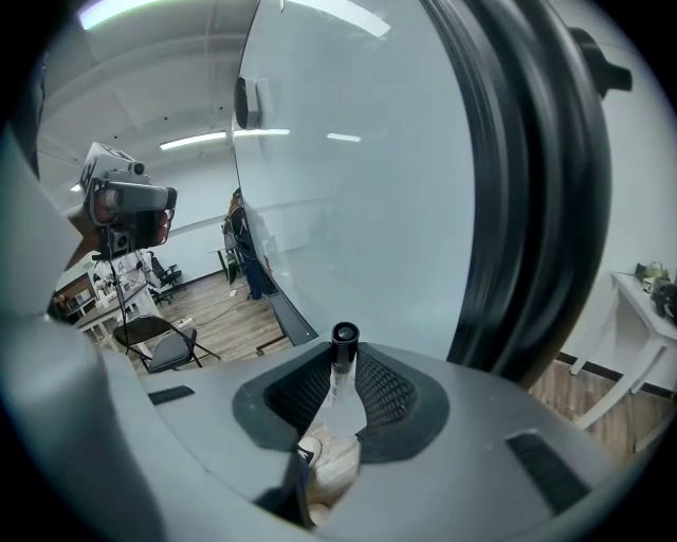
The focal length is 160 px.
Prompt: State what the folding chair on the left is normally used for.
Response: Sitting on

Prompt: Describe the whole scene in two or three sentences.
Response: A gripper with dark textured finger pads holds a black, marker-like cylinder in front of a large whiteboard. To the left, a hand holds a camera-like device, with a folding chair and other furniture behind it on a wood-look floor. A white table with items on it stands at the right, and long lights run along the ceiling.

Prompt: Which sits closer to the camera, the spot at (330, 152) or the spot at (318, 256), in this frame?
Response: spot at (330, 152)

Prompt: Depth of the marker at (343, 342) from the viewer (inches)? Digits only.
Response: 3.8

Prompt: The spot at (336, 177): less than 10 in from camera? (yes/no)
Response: yes

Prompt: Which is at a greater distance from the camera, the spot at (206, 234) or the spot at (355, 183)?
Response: spot at (206, 234)

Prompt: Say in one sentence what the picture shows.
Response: It is a wide-angle view from a gripper holding a black cylindrical object in front of a whiteboard in an indoor workspace.

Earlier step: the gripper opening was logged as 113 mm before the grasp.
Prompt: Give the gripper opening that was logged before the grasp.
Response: 113 mm

